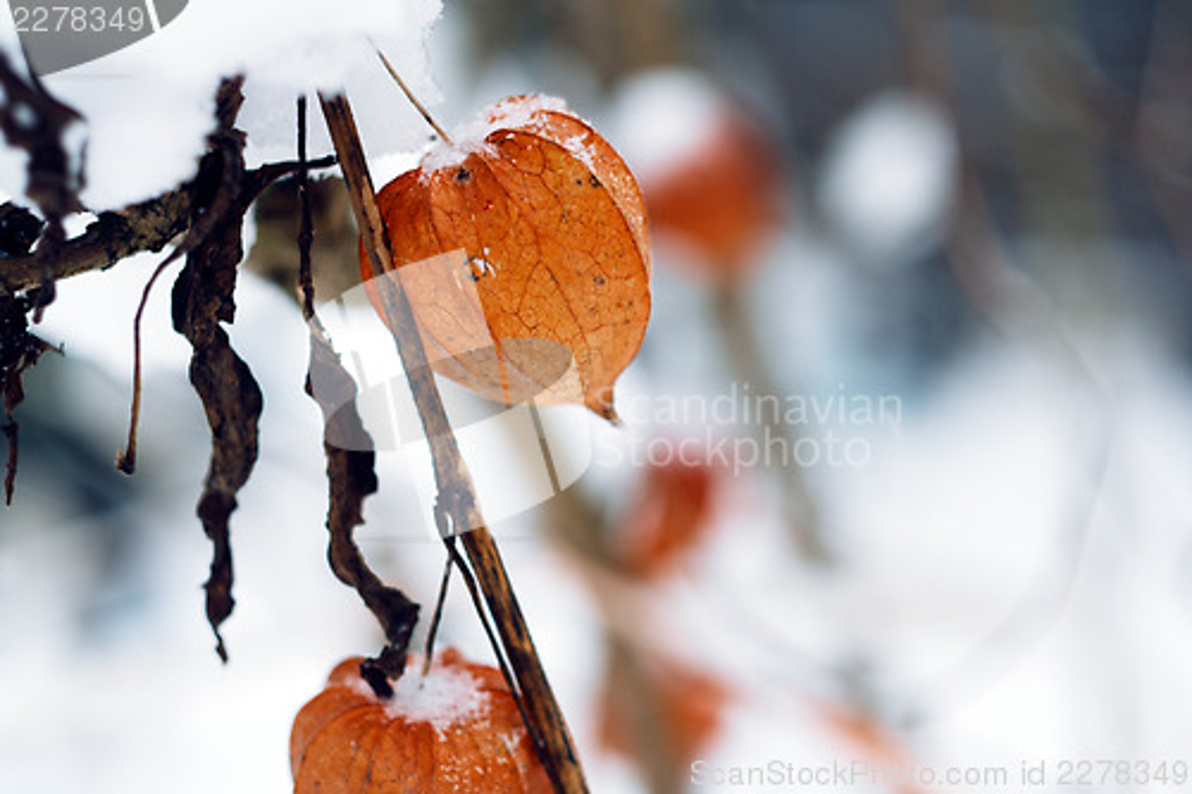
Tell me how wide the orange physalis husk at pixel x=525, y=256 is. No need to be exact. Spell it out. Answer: five centimetres
